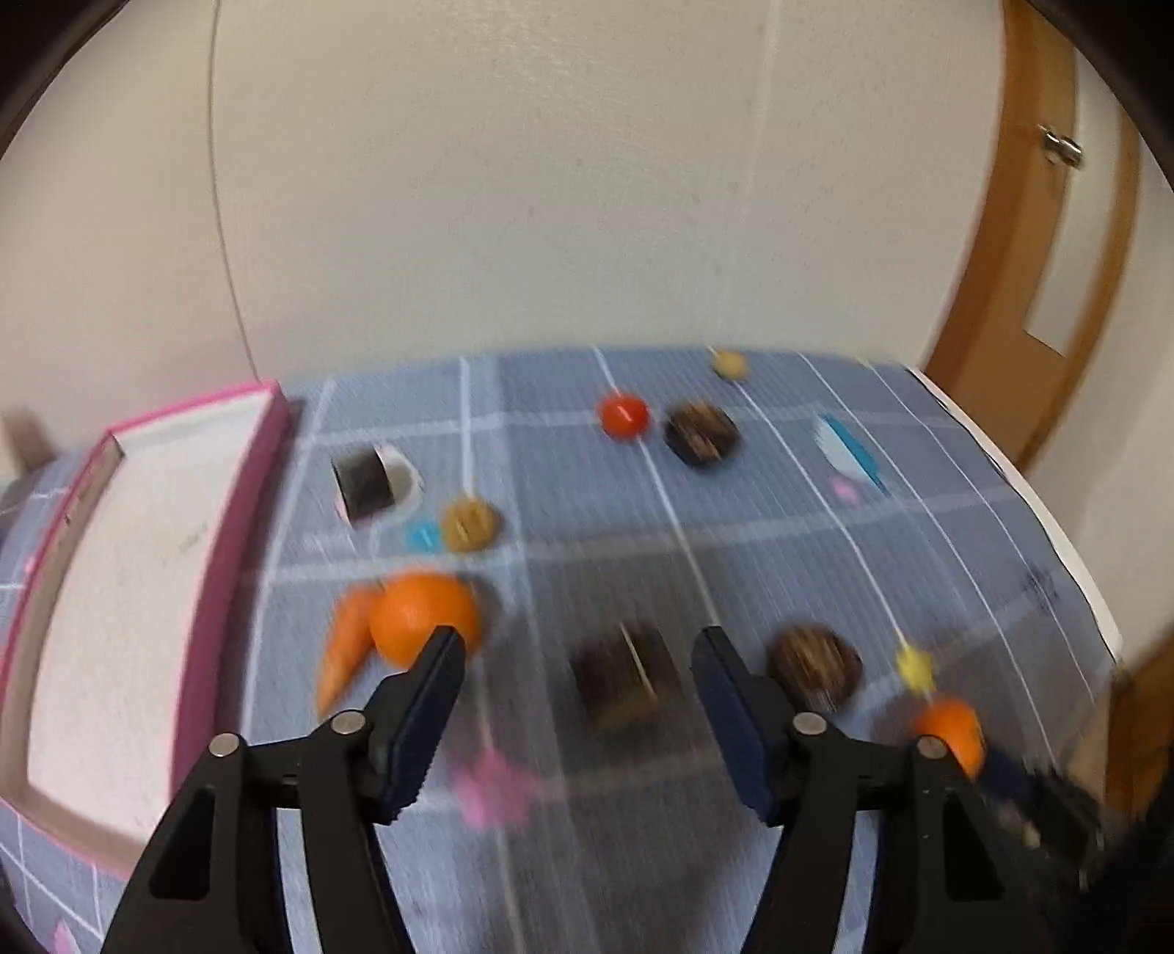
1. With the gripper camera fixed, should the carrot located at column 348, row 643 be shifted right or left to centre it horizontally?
Right
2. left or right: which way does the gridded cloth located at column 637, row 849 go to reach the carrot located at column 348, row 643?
Left
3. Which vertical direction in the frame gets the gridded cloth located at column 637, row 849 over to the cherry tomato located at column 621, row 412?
Up
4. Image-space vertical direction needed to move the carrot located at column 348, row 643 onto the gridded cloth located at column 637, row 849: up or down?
Down
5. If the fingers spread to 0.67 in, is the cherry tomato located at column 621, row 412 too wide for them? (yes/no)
Yes
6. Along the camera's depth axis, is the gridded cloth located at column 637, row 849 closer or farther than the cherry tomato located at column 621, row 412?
Closer
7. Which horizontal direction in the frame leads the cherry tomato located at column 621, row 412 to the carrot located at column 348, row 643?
Left
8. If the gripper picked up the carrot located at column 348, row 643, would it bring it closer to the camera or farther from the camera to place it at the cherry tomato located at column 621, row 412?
Farther
